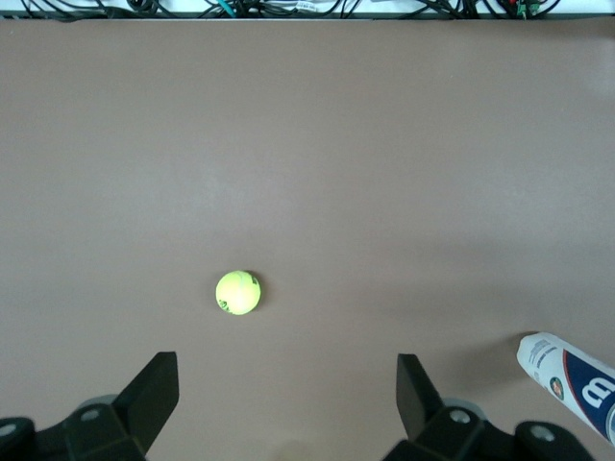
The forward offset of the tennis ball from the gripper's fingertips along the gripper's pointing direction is 16.0 in.
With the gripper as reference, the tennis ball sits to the left.
